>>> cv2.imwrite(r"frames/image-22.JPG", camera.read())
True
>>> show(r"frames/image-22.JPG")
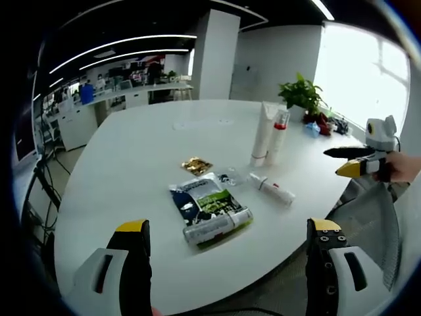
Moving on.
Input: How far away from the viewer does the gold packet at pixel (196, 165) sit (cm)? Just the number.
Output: 37.7
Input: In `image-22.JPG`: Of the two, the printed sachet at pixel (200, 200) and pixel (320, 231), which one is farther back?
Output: printed sachet at pixel (200, 200)
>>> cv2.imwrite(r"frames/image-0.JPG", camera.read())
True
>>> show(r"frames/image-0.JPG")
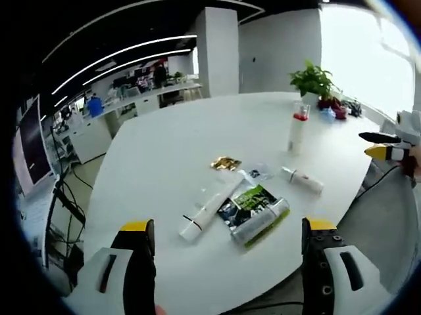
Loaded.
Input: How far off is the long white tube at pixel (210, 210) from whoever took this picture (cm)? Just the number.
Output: 24.6
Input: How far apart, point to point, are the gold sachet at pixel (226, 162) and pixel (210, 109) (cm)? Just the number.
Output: 52.9
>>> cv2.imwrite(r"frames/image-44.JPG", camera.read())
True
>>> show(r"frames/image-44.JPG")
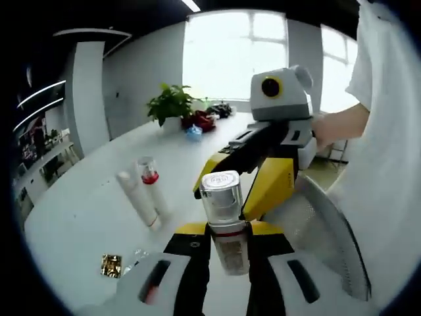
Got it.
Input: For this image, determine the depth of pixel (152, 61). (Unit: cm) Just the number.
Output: 177.6
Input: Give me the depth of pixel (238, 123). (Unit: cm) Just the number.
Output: 119.6
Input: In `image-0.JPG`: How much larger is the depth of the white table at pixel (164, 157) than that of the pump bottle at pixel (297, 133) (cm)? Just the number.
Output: 7.1
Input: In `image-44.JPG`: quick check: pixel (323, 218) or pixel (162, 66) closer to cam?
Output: pixel (323, 218)
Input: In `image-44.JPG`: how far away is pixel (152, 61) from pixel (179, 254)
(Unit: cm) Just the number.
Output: 286.1
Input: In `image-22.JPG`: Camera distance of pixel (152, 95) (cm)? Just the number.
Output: 274.9
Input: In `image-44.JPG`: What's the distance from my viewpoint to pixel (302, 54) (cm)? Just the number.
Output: 140.1
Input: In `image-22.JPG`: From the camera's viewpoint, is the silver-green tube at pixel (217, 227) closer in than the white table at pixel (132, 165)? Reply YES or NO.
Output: YES
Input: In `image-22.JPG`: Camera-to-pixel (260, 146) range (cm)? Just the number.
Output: 36.0
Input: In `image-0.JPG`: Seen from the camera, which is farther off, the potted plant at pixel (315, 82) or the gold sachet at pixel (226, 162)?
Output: potted plant
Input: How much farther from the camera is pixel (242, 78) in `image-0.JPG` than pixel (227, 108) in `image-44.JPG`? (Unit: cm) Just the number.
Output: 164.9
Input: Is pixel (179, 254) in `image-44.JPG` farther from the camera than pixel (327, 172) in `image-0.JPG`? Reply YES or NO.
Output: NO
